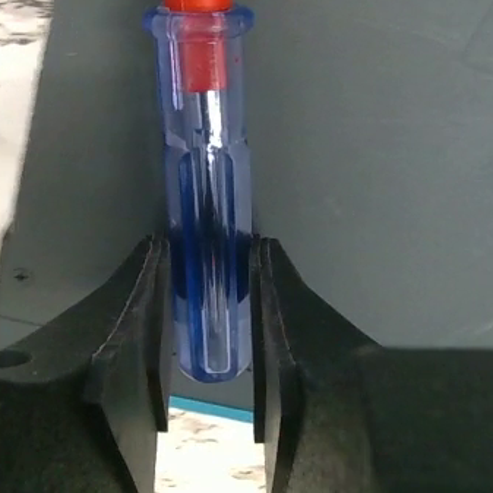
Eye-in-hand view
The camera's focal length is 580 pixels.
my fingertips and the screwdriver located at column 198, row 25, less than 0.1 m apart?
Yes.
